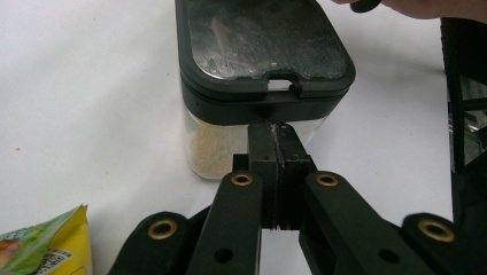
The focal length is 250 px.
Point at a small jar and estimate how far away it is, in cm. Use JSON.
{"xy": [261, 44], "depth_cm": 10.7}
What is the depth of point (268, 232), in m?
0.148
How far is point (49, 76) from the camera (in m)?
0.181
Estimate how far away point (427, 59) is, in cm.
26.3
